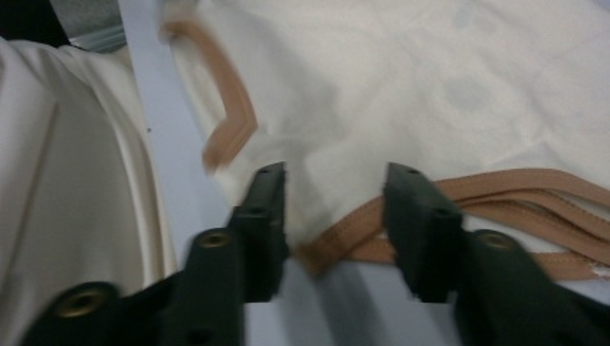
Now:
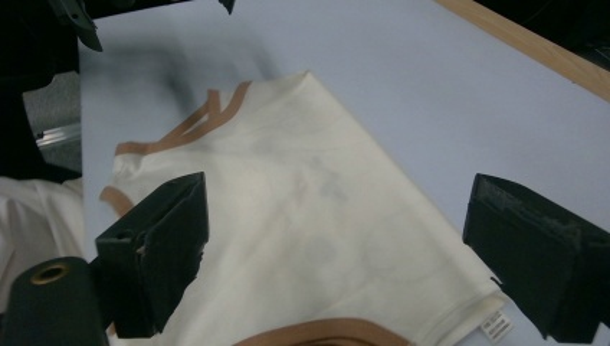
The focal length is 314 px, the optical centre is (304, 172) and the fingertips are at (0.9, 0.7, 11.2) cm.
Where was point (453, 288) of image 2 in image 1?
out of view
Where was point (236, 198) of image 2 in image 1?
[336, 34]
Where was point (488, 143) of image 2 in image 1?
out of view
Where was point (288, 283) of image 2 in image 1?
[433, 131]
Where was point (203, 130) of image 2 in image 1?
out of view
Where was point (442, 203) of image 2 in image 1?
out of view
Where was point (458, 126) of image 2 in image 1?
out of view
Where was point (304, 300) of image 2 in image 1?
[459, 150]
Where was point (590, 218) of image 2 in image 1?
out of view
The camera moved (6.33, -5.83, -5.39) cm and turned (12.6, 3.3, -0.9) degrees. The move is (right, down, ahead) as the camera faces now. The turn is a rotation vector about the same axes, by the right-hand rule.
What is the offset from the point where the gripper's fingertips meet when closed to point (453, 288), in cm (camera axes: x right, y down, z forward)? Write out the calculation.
Same point in image 1: out of view, so can't triangulate
Depth by eye ~ 20.3 cm
Right of the camera ~ 9.8 cm
Down from the camera ~ 7.6 cm
From the fingertips = (right, down, depth) - fingertips = (9.8, 7.6, 20.3) - (0.9, 0.7, 11.2) = (8.9, 6.9, 9.1) cm
Between the fingers? no
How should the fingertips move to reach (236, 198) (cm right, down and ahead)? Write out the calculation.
Same point in image 1: (336, 34)
Lens distortion: small
Without the rotation = (336, 34) rotated by (-12.6, -3.3, 0.9) degrees = (318, 111)
Shift in y = 111 - 198 = -87 px
Pixels from centre = 111 - 172 = -61 px
Depth = (focal length * move down - pixels from centre * move ahead) / shift = (314 * (-5.83) - (-61) * (-5.39)) / (-87) = (-1830.62 - 328.79) / (-87) = -2159.41 / (-87) = 24.8 cm
Right of the camera = (x - centre x) * depth / focal length = (236 - 304) * 24.8 / 314 = -5.4 cm
Down from the camera = (y - centre y) * depth / focal length = (198 - 172) * 24.8 / 314 = 2.1 cm
From the fingertips = (right, down, depth) - fingertips = (-5.4, 2.1, 24.8) - (0.9, 0.7, 11.2) = (-6.3, 1.4, 13.6) cm
Between the fingers? no
